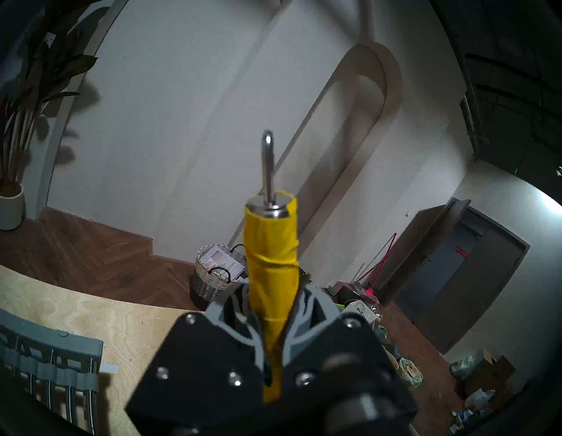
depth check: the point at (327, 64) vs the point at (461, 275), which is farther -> the point at (461, 275)
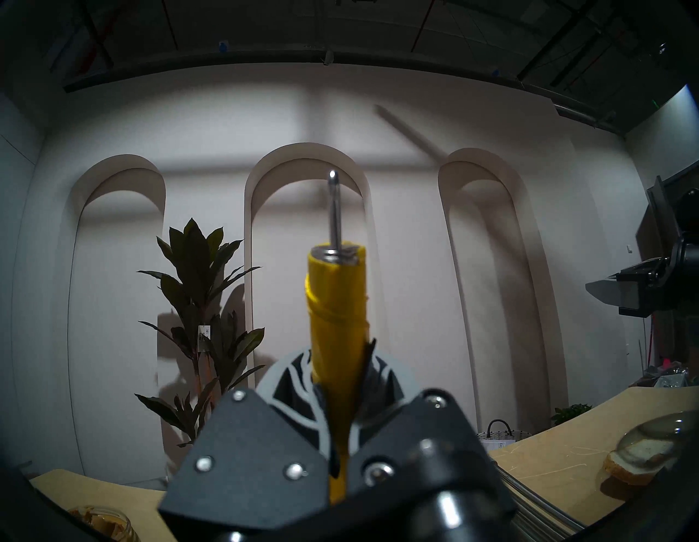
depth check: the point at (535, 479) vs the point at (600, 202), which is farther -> the point at (600, 202)
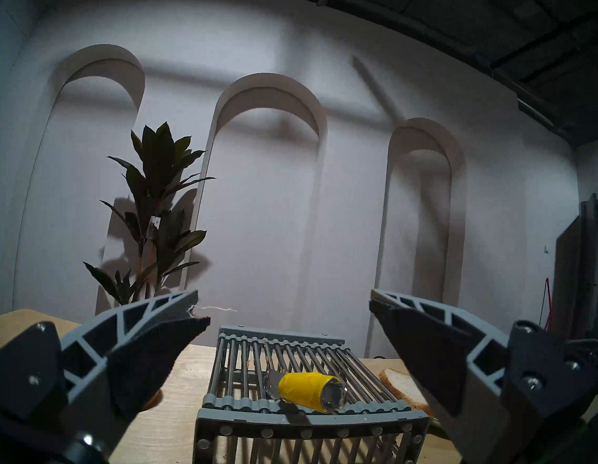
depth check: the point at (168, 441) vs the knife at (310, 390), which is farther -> the point at (168, 441)
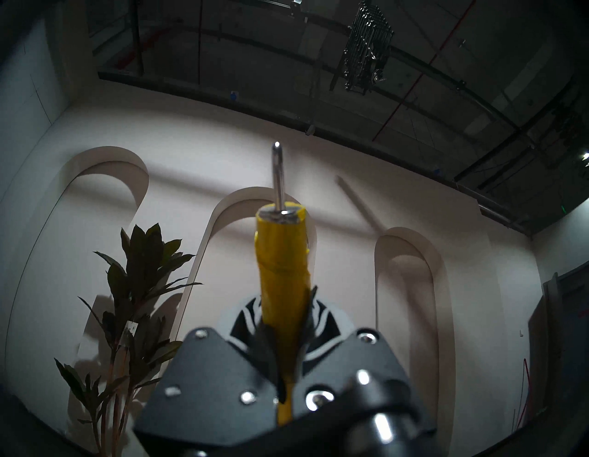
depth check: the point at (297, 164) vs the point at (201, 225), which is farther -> the point at (297, 164)
